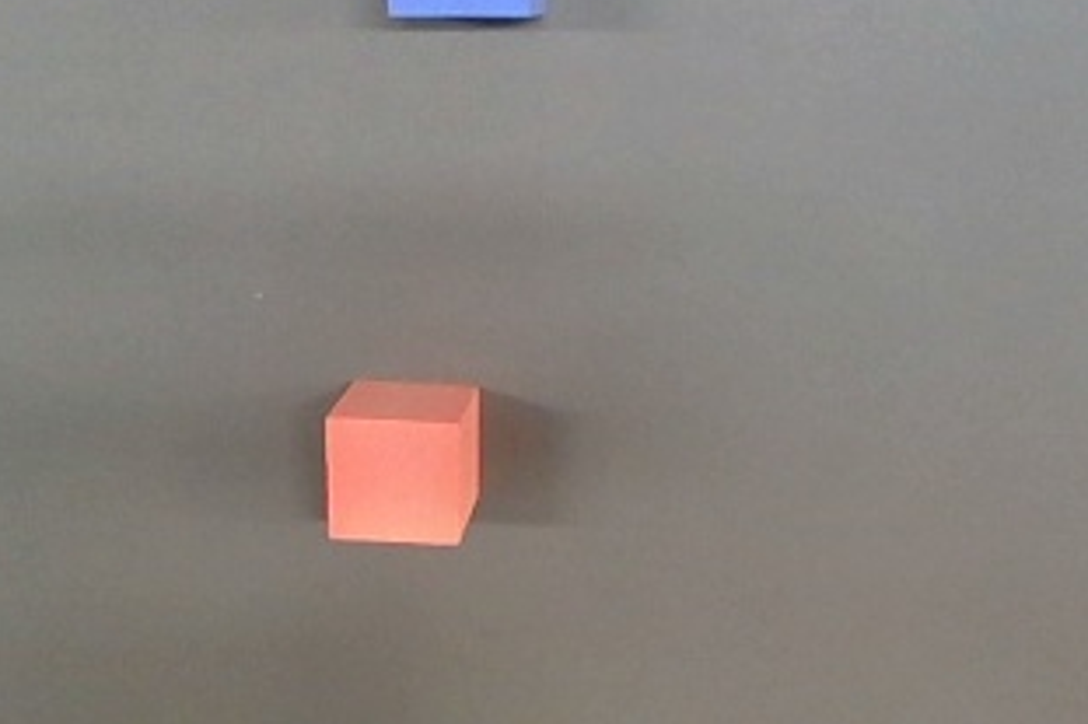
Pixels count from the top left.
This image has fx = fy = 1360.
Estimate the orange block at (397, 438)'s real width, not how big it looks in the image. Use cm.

6.9 centimetres

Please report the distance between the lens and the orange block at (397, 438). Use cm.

62.5 centimetres

